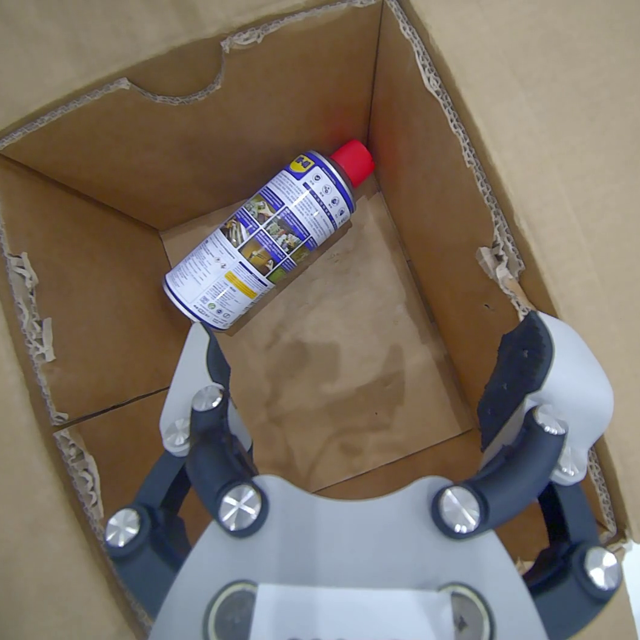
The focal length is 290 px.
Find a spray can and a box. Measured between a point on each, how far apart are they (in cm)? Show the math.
Spray can: at (298, 210), depth ≈ 21.8 cm
Box: at (586, 140), depth ≈ 11.8 cm
Difference across the image ≈ 14.8 cm
Depth difference = 21.8 - 11.8 = 10.0 cm
Straight-line distance = √(difference across the image² + depth difference²) = √(14.8² + 10.0²) = 17.9 cm
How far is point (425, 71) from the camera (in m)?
0.133
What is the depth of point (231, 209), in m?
0.281
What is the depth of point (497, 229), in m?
0.134
